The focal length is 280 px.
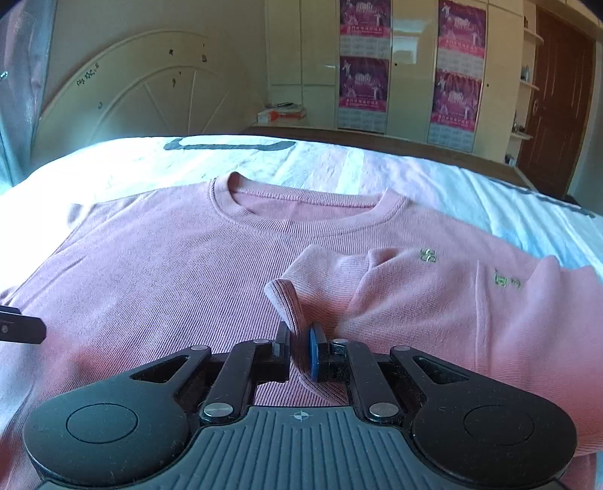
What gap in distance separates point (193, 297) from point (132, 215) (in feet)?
0.54

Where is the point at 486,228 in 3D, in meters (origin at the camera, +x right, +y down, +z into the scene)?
(0.194, -0.034, 0.249)

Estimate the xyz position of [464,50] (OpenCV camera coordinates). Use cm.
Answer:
(126.1, -162.8, 144.0)

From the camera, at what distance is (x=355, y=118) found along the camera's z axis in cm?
211.1

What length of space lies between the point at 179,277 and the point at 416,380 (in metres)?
0.19

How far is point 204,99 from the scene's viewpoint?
1339 mm

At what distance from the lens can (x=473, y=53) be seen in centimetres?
142.5

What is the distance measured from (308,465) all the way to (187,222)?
259 mm

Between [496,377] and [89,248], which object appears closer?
[496,377]

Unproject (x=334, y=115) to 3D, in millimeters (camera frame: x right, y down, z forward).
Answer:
(274, -1222, 2150)

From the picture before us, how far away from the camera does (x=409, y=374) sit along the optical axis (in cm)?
6.9

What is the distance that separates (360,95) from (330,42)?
1.698 ft

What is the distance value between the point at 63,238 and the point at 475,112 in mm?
2554

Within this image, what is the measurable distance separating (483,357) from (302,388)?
0.11 m

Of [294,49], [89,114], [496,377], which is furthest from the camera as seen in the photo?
[294,49]

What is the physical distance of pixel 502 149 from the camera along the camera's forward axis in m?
1.84

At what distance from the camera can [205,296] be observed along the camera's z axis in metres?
0.19

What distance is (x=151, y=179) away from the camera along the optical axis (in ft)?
1.17

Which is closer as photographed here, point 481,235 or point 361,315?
point 361,315

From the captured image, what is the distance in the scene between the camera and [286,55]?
1891mm

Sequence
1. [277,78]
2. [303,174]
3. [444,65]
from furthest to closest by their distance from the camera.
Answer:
[277,78] > [444,65] > [303,174]

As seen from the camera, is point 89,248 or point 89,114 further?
point 89,114

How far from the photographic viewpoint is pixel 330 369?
0.09 m
